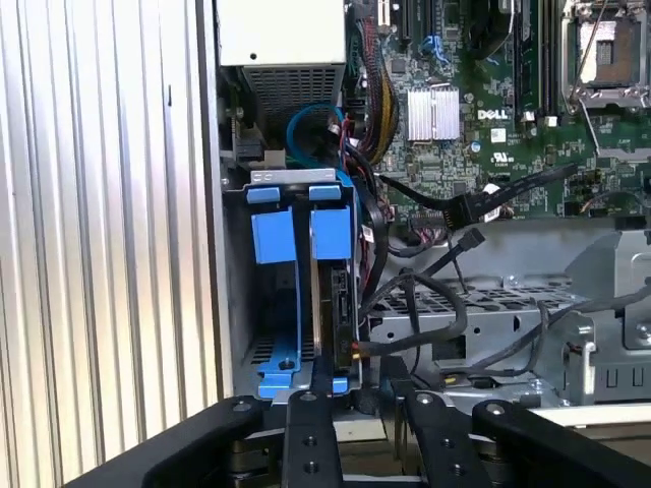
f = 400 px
**how far away is the spot at pixel (349, 336) from the camera in this shot
[A] 21.2 centimeters
[B] 2.0 centimeters
[C] 9.7 centimeters
[D] 4.4 centimeters**
A

**how far away is the spot at pixel (399, 79) from the camera in this shot
[A] 9.2 centimeters
[B] 17.6 centimeters
[C] 65.3 centimeters
[D] 33.9 centimeters**
D

**how far away is the spot at pixel (118, 87) from the camera in this shot
[A] 67.0 centimeters
[B] 34.9 centimeters**
B

**how far away is the spot at pixel (493, 286) from the camera in this shot
[A] 107.0 centimeters
[B] 75.0 centimeters
[C] 36.8 centimeters
[D] 52.5 centimeters**
C

**how far away is the spot at pixel (523, 281) from the camera in this shot
[A] 36.8 centimeters
[B] 178.0 centimeters
[C] 81.0 centimeters
[D] 391.2 centimeters**
A

**how far away is the spot at pixel (388, 329) from the camera in this shot
[A] 27.5 centimeters
[B] 14.6 centimeters**
A

**What's the depth of the spot at pixel (355, 467) in this frame?
[A] 3.1 centimeters
[B] 20.6 centimeters
[C] 5.8 centimeters
[D] 10.9 centimeters**
B

